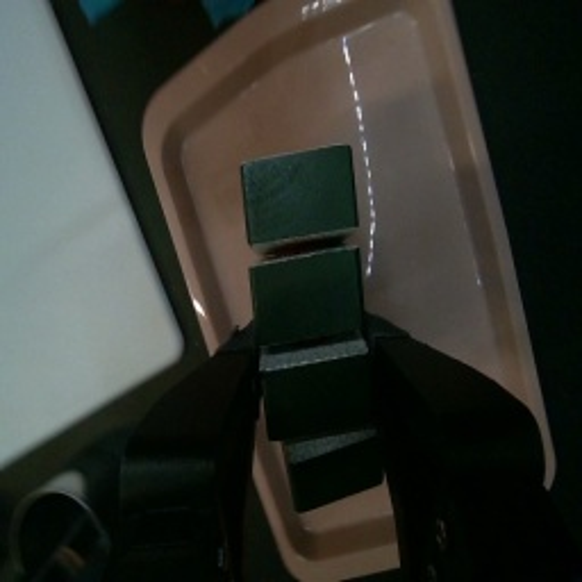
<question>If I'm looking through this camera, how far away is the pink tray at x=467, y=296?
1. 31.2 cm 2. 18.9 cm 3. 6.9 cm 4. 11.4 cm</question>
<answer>2</answer>
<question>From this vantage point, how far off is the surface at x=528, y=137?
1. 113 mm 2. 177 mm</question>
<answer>2</answer>
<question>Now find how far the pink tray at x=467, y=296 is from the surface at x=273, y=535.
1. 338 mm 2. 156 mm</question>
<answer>2</answer>
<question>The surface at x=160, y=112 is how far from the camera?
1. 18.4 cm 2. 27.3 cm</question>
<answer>1</answer>
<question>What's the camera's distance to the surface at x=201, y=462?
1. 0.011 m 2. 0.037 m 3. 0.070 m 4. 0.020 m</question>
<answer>3</answer>
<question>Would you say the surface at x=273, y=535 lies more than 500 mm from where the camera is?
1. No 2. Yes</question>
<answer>1</answer>
